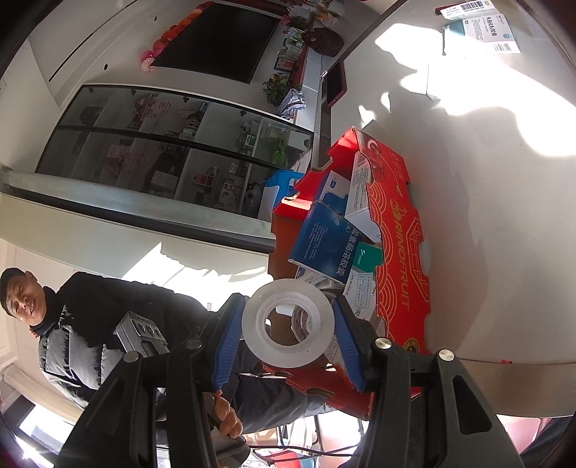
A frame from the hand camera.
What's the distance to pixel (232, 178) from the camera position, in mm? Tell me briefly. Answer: Roughly 1474 millimeters from the viewpoint.
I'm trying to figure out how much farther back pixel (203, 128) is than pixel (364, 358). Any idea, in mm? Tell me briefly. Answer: That's about 1328 millimeters.
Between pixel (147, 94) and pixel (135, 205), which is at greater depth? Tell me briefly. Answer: It's pixel (147, 94).
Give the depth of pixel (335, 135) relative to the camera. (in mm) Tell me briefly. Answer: Pixel (335, 135) sits about 438 millimeters away.
